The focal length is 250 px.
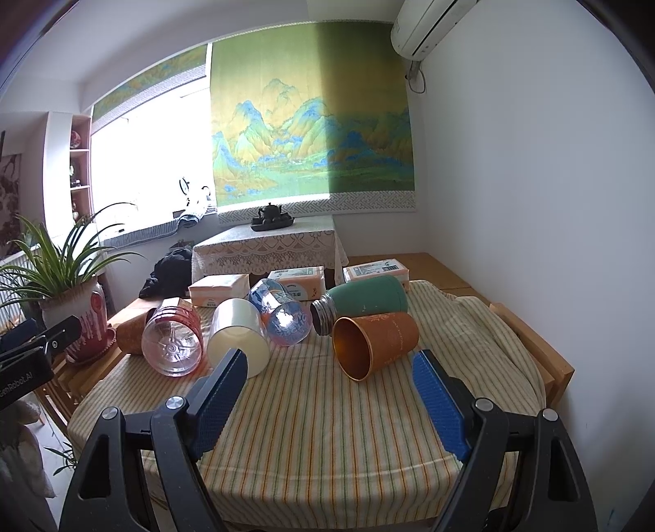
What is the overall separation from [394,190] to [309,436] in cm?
176.7

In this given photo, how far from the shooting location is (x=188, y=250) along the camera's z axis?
4.733ft

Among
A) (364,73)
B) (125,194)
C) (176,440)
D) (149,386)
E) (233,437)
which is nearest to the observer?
(176,440)

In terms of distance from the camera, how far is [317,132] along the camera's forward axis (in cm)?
152.6

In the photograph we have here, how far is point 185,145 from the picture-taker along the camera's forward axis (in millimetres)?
2031

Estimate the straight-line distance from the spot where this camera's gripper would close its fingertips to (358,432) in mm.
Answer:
125

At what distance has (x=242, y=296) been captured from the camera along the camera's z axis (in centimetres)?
49.6

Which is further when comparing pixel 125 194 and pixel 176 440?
pixel 125 194

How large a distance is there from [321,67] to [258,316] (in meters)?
1.88

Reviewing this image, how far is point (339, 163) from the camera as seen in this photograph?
5.308ft

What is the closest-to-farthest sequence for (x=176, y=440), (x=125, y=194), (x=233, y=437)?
(x=176, y=440) → (x=233, y=437) → (x=125, y=194)

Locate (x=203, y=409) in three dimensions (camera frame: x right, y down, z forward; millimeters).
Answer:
(-41, 42, 68)

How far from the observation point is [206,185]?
7.331 feet

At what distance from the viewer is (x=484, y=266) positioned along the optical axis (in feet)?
3.51

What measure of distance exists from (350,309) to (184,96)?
302.8 cm

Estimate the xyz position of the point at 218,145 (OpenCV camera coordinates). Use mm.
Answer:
(-817, -1019, 1527)

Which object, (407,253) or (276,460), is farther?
(407,253)

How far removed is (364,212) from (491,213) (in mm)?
958

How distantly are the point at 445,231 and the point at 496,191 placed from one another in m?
0.61

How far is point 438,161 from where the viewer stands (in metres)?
1.40

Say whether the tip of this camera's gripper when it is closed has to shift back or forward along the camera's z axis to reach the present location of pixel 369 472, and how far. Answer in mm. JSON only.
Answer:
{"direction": "forward", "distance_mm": 30}

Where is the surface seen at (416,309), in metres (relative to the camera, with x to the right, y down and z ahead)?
(0.143, 0.043, 0.397)

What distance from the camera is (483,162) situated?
920 millimetres

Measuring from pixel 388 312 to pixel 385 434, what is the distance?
163 mm

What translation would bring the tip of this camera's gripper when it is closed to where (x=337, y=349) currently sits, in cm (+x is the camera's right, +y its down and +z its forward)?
(0.9, 4.3, 16.8)

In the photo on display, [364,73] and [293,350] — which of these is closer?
[293,350]

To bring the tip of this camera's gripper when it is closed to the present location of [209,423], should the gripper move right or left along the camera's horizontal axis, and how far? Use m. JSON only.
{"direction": "left", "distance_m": 0.042}
